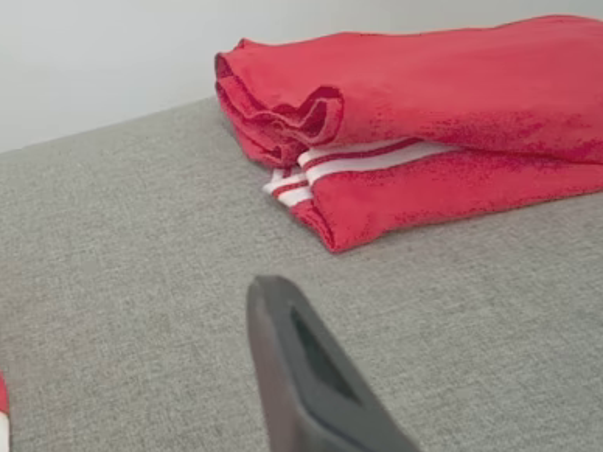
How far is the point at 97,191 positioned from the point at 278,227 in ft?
0.317

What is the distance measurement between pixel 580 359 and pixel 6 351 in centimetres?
17.6

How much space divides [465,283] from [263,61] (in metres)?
0.179

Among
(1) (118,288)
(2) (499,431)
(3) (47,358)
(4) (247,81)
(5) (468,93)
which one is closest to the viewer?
(2) (499,431)

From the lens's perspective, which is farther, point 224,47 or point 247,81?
point 224,47

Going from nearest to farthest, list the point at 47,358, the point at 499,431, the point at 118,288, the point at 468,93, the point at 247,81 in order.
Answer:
the point at 499,431, the point at 47,358, the point at 118,288, the point at 468,93, the point at 247,81

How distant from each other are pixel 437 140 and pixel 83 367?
0.148m

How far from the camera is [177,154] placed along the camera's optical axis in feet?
1.227

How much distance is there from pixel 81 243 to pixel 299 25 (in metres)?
0.360

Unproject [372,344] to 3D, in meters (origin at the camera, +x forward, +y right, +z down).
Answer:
(0.242, 0.021, 0.036)

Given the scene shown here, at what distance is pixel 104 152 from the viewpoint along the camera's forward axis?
39.3 centimetres

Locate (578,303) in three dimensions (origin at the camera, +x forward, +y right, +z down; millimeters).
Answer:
(257, 83, 24)

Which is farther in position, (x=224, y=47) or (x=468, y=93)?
(x=224, y=47)

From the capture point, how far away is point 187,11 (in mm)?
576

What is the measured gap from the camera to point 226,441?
8.21 inches

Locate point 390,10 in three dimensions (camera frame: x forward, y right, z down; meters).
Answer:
(0.635, 0.065, -0.168)

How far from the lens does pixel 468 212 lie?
0.294m

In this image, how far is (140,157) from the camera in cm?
37.7

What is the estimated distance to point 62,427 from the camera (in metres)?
0.214

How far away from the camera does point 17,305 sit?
26.6 centimetres

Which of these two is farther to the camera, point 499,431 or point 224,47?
point 224,47

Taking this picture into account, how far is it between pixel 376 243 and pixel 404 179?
0.026 meters

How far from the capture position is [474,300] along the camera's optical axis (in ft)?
0.850
